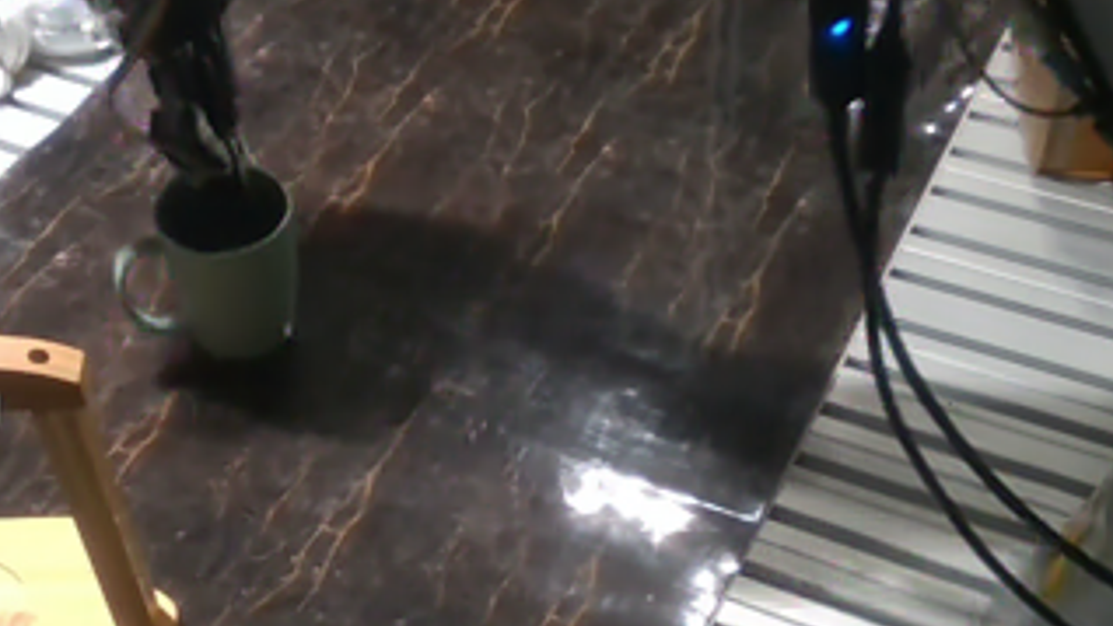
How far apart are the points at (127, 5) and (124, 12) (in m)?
0.005
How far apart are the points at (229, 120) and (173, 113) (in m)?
0.083
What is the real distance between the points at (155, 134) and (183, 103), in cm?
3.5
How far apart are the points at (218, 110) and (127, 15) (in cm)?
8.4
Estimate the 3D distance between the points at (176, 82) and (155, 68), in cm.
1.3
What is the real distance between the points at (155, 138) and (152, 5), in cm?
7.2
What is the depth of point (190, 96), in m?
0.888
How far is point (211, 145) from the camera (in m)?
0.904
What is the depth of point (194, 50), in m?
0.892
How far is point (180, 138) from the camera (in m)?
0.872
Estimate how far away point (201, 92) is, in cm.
89.9
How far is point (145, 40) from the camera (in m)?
0.855
